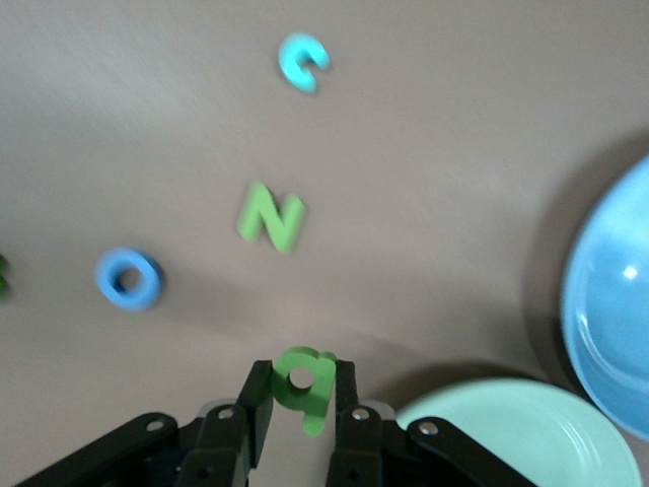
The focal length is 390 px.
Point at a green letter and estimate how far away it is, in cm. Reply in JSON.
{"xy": [260, 210], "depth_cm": 22.2}
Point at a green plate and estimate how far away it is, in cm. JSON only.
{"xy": [544, 430], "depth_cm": 25.5}
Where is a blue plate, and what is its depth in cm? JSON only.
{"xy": [604, 296], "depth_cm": 24.7}
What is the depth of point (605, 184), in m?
0.243
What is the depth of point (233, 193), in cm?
22.6
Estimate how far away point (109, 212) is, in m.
0.223
